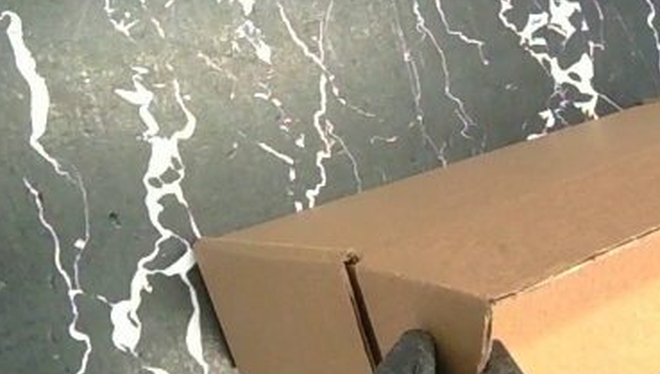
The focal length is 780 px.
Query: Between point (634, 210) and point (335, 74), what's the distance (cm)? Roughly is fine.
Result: ~22 centimetres
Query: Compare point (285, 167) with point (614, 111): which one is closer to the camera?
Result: Point (285, 167)
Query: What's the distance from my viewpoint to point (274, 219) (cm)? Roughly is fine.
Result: ~35 centimetres
